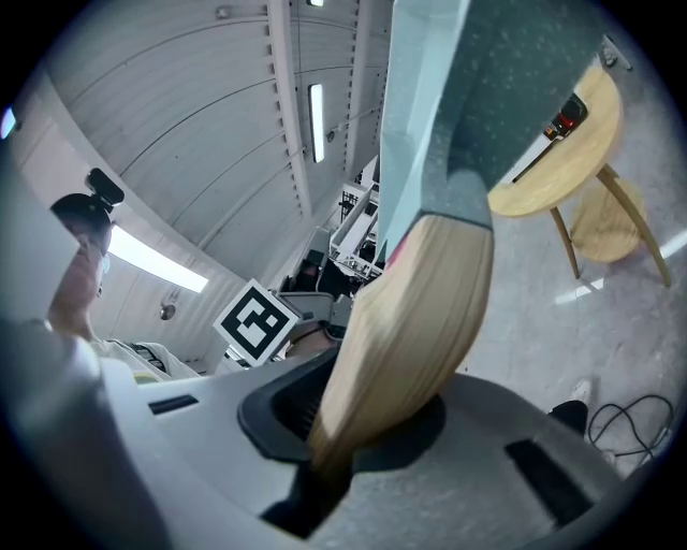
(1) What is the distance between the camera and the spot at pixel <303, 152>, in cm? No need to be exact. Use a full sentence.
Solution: The depth of the spot at pixel <303, 152> is 248 centimeters.
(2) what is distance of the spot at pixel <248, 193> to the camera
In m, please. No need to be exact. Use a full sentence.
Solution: The camera sees the spot at pixel <248, 193> at a depth of 2.00 meters.
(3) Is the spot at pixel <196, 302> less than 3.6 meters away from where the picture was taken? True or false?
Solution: True.
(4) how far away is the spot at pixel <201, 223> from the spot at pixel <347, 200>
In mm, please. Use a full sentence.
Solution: The spot at pixel <347, 200> and the spot at pixel <201, 223> are 3985 millimeters apart.
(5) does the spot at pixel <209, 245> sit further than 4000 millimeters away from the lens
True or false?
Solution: False.
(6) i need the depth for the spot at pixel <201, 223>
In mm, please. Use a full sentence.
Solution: The spot at pixel <201, 223> is at a depth of 1557 millimeters.
